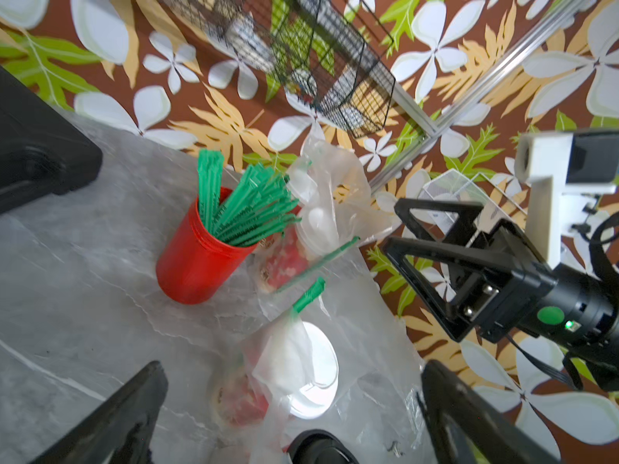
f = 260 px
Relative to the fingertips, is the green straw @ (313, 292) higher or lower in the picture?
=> In the picture, the green straw @ (313, 292) appears higher than the fingertips.
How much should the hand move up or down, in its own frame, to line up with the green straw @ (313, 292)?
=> Shift 9.9 cm down.
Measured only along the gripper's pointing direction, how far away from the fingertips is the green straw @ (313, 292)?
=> Roughly 16.4 cm ahead of the tips.
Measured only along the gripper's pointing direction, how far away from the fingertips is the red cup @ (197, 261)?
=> Roughly 23.1 cm ahead of the tips.
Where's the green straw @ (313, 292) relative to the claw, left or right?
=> Right, as far as I can tell.
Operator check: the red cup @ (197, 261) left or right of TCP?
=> Pretty sure it's left.
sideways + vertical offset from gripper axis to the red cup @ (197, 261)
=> Shift 12.7 cm left and 10.6 cm down.
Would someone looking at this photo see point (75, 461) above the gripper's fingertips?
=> No.
